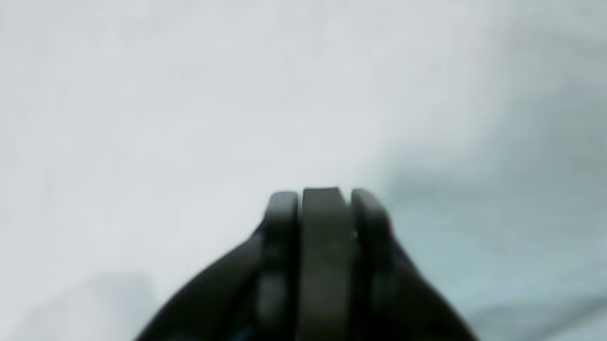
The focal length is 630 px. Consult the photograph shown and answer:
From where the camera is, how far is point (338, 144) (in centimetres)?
22.0

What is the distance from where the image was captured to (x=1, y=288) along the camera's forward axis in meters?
0.18

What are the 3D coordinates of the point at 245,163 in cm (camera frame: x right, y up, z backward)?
(-1.9, 0.1, -21.1)

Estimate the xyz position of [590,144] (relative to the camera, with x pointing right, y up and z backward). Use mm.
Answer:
(112, 10, -244)

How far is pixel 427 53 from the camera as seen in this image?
0.23m

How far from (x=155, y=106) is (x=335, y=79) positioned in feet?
0.20

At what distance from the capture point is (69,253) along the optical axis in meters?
0.19

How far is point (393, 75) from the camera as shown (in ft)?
0.75

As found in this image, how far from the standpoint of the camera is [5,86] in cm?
19.3

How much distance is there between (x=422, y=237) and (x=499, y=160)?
0.04 metres

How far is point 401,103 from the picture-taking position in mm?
229

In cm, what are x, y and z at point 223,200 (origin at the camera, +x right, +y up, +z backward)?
(-2.6, -1.1, -20.7)

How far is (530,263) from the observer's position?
9.06 inches

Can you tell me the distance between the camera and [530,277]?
0.752ft

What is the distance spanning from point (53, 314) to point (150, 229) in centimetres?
3.8

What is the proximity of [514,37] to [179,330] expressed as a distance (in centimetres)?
20.2

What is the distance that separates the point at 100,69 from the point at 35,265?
0.208ft
